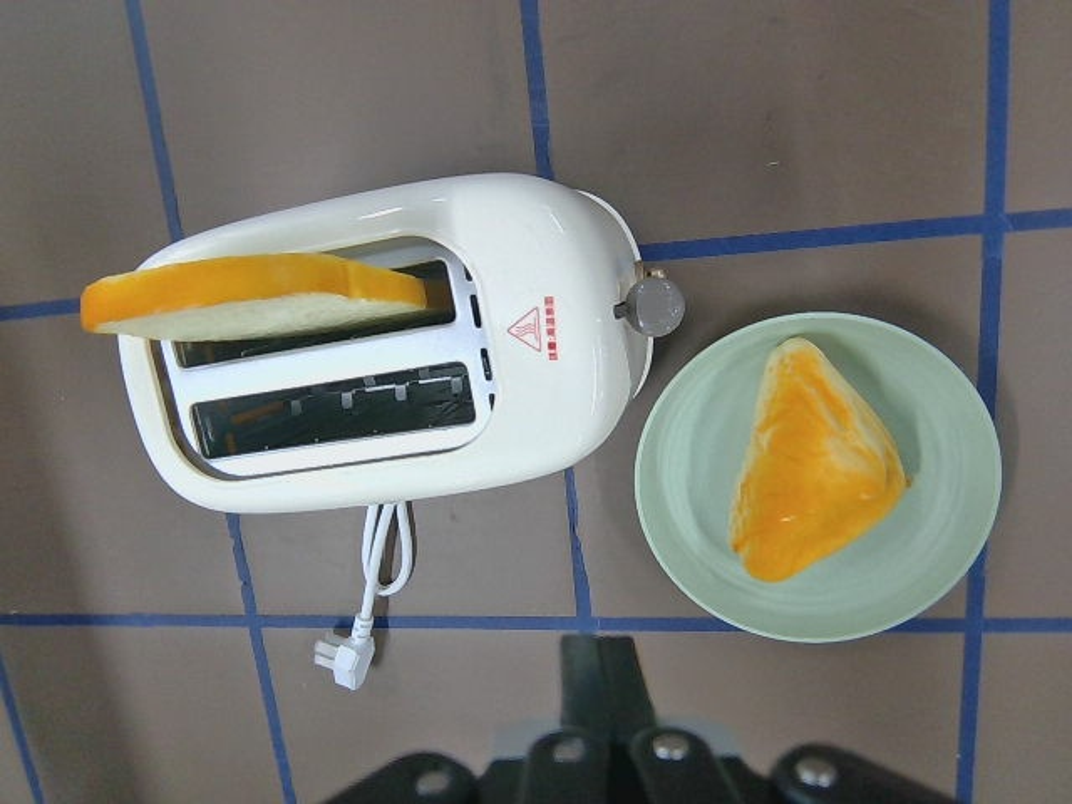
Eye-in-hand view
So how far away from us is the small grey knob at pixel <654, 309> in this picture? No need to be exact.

12 in.

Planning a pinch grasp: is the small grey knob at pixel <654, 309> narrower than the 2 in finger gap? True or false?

True.

